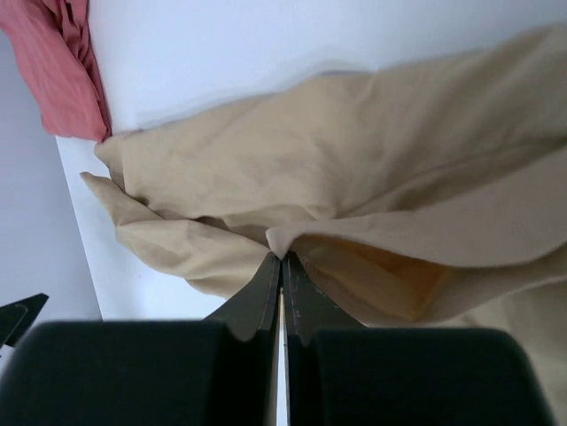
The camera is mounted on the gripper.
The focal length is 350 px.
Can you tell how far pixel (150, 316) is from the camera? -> Approximately 58.8 centimeters.
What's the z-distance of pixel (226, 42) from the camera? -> Approximately 30.6 centimeters.
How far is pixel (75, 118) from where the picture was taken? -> Approximately 48.0 centimeters.
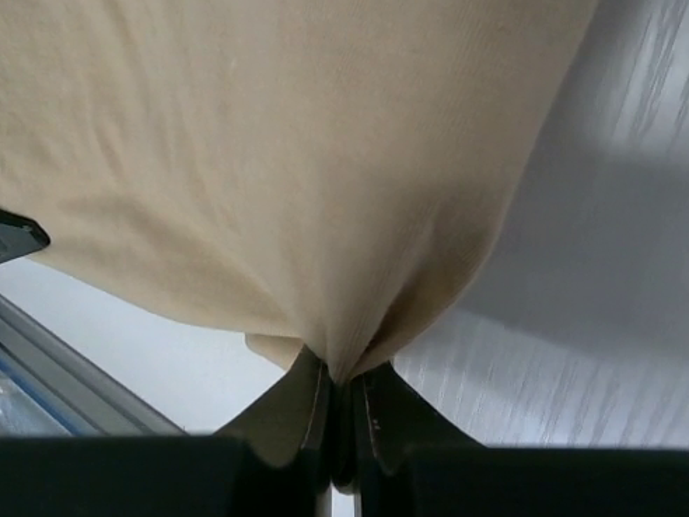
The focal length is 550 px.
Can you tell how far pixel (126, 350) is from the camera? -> Approximately 26.5 centimeters.
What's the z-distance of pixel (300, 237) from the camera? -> Approximately 14.2 centimeters.
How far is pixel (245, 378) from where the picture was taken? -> Approximately 21.4 centimeters.
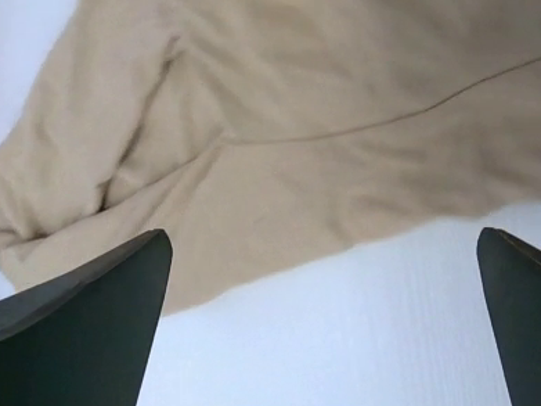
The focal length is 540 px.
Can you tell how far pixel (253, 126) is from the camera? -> Approximately 31.3 centimeters.
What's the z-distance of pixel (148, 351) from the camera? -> Approximately 14.2 centimeters.
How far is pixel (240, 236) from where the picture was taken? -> Approximately 33.6 centimeters.
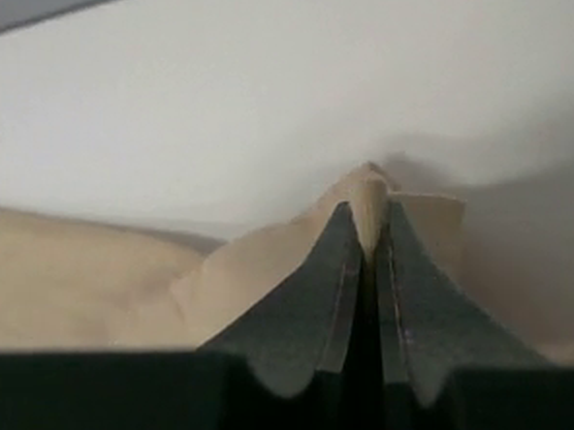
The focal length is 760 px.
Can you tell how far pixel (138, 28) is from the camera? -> Approximately 40.5 centimeters.
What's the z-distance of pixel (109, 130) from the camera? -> Approximately 41.8 centimeters.
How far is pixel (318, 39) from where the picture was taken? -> Approximately 31.9 centimeters.
